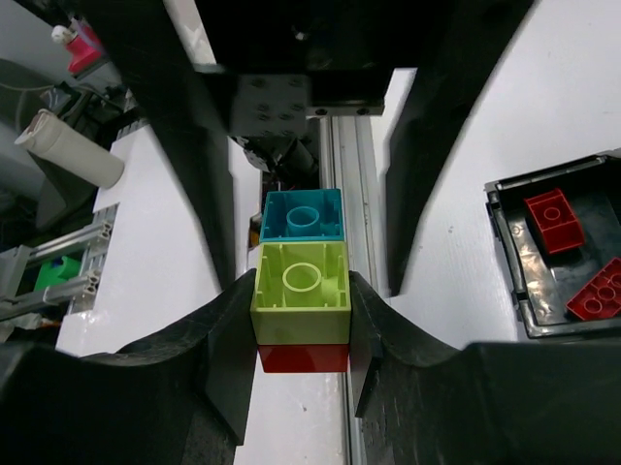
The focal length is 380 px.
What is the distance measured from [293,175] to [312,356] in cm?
44.6

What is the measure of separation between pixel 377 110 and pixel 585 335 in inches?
9.66

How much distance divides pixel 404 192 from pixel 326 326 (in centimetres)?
5.6

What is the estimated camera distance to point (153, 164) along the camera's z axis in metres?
0.829

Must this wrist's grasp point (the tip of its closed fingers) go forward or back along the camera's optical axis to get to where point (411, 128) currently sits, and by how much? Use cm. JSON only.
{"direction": "back", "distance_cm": 2.1}

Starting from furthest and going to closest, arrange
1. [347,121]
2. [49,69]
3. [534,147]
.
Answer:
[49,69] → [347,121] → [534,147]

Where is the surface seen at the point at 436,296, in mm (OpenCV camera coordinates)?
(132, 76, 427)

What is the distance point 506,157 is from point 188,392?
47.6cm

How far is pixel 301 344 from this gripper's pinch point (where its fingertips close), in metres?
0.028

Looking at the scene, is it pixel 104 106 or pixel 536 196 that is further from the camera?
pixel 104 106

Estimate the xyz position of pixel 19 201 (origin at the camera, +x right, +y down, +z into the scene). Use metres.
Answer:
(-2.121, -0.204, 2.669)

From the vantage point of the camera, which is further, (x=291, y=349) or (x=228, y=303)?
(x=291, y=349)

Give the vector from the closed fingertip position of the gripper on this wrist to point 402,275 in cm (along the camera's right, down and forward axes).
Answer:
(4.0, 0.0, 0.8)

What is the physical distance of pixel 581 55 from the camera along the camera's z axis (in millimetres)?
463

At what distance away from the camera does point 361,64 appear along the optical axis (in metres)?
0.136

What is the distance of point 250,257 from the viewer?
587 millimetres

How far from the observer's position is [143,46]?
0.337ft

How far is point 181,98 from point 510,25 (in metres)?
0.096

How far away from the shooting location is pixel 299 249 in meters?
0.141

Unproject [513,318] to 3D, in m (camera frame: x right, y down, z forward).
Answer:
(0.196, 0.089, 0.381)

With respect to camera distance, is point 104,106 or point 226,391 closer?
point 226,391

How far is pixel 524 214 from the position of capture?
1.349ft

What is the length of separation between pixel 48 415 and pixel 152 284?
686mm

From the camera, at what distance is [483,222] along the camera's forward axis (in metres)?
0.436

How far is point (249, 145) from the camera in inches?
19.17

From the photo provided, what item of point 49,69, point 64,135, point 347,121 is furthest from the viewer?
point 49,69

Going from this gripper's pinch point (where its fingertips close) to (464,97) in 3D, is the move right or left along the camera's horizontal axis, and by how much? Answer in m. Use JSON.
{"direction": "right", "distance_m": 0.051}
